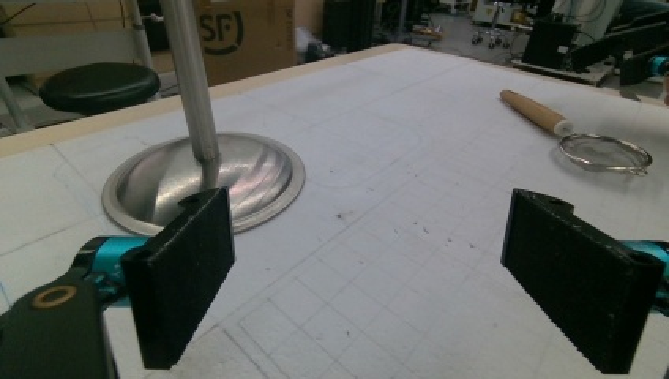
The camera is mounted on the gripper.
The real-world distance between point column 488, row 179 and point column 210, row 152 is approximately 23 cm.
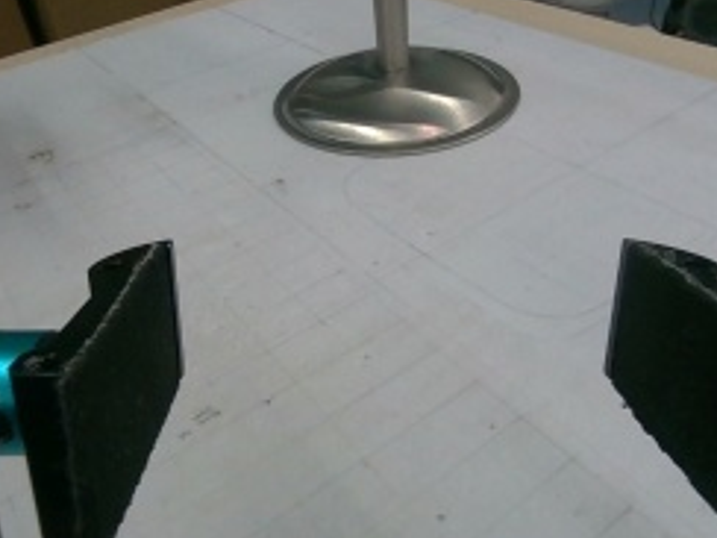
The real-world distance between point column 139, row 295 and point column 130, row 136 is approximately 33 cm.
